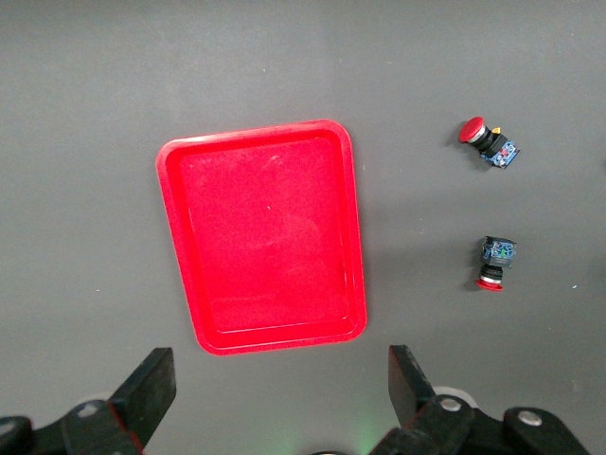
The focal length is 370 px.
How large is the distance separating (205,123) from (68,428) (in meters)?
0.458

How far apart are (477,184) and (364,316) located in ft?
0.847

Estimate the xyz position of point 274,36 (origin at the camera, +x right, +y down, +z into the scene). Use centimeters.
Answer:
(-4.2, -25.4, 47.6)

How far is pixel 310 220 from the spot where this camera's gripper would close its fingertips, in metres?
0.385

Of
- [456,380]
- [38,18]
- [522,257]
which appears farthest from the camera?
[456,380]

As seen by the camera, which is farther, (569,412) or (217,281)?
(569,412)

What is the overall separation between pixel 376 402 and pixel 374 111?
47.7 cm

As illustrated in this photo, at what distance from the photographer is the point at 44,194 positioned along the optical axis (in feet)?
1.728

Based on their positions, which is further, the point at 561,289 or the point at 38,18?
the point at 561,289

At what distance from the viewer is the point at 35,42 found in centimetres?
47.4

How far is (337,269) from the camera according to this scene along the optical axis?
22.13 inches

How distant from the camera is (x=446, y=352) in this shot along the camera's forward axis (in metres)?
0.605

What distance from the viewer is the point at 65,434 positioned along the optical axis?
96 millimetres

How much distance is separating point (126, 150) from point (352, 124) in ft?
1.043

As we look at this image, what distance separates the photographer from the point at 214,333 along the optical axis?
0.581m

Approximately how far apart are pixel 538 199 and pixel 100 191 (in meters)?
0.640

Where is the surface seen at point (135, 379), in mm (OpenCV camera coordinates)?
(-57, 50, 123)

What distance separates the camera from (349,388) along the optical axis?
0.621 m

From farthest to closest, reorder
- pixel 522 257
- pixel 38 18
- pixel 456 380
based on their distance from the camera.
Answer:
pixel 456 380 → pixel 522 257 → pixel 38 18

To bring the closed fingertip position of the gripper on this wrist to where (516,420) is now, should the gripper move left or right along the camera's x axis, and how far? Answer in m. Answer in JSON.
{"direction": "right", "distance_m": 0.066}

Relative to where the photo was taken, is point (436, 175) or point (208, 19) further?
point (436, 175)

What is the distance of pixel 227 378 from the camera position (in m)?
0.613

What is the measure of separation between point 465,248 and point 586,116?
0.244m

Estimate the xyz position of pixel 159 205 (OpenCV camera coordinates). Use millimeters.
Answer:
(-213, -38, 533)

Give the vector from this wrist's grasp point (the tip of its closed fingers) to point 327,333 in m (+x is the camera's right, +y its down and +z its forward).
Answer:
(0.044, 0.098, 0.413)

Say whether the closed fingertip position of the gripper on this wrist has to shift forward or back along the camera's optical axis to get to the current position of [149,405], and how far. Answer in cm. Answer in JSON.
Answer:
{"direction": "back", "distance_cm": 3.7}

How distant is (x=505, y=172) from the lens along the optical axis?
0.527 metres
